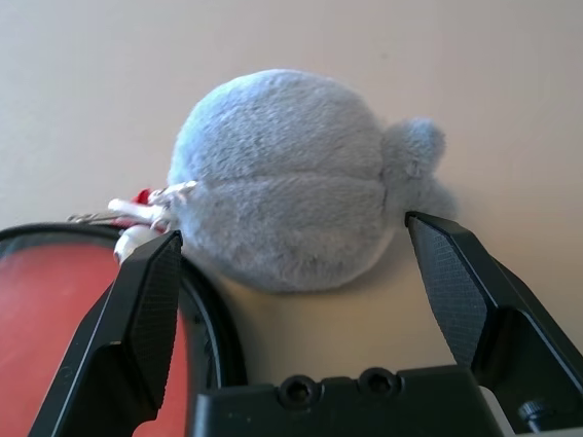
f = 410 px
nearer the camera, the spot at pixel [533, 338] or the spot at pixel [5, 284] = The spot at pixel [533, 338]
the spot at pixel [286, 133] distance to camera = 135 mm
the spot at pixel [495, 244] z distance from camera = 173 mm
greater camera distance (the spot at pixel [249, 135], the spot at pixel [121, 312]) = The spot at pixel [249, 135]
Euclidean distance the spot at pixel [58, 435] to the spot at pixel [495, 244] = 167 mm
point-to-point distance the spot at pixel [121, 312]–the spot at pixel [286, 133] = 76 mm
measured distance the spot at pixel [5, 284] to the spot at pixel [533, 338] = 205 mm
